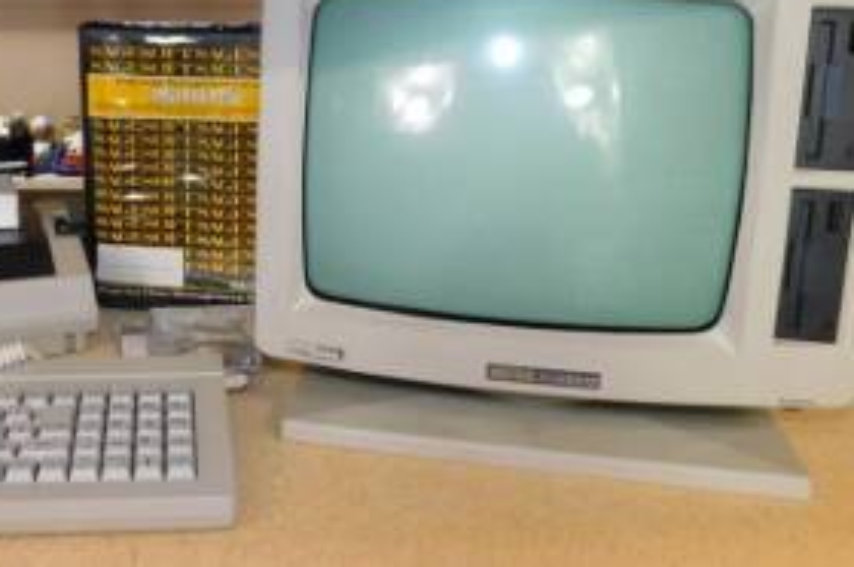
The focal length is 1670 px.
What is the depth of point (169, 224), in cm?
135.3
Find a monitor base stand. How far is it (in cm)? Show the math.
Pixel: (550, 437)
Opposite edges: (288, 406), (806, 474)
Span in the image = sqrt((806 - 288)^2 + (474 - 406)^2) = 522 px
True span ≈ 34.8 cm
Distance from the camera = focal length * true span / span in the image = 1670 * 34.8 / 522 = 111.3 cm
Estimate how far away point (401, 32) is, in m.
1.100
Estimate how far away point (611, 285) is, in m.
1.099
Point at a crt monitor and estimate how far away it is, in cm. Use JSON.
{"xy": [581, 163], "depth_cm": 107.9}
